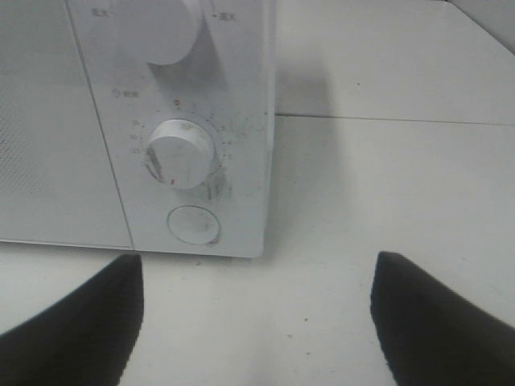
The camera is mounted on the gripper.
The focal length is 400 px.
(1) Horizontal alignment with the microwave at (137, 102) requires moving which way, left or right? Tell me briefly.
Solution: Left, I think.
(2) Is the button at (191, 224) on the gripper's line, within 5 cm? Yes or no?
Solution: no
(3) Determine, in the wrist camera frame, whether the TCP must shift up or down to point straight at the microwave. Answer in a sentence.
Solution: Move the hand up.
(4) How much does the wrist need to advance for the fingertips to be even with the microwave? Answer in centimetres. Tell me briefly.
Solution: 11.9 cm in the pointing direction.
